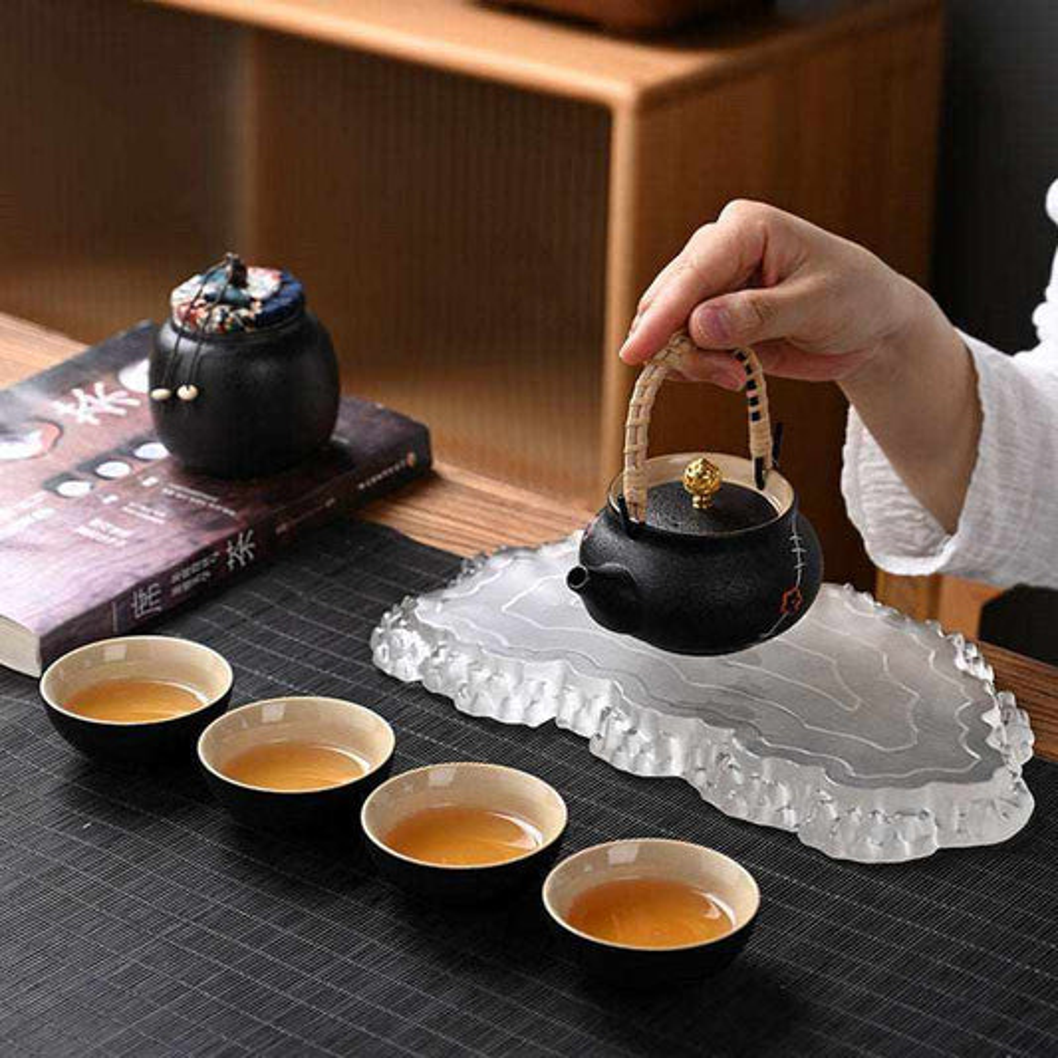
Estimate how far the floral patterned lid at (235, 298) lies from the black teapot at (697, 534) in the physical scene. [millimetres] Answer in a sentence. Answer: The floral patterned lid at (235, 298) lies at a distance from the black teapot at (697, 534) of about 283 mm.
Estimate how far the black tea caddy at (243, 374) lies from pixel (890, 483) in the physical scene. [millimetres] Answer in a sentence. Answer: The black tea caddy at (243, 374) lies at a distance from pixel (890, 483) of about 289 mm.
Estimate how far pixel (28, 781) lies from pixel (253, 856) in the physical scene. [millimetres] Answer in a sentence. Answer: Pixel (28, 781) lies at a distance from pixel (253, 856) of about 100 mm.
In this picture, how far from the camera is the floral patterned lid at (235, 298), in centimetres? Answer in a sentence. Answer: From the viewpoint of this photo, the floral patterned lid at (235, 298) is 130.9 cm away.
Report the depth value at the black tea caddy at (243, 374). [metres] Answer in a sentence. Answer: Along the camera's viewing axis, the black tea caddy at (243, 374) is 1.308 m out.
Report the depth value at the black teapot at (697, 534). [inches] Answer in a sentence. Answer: Relative to the camera, the black teapot at (697, 534) sits at a depth of 44.1 in.
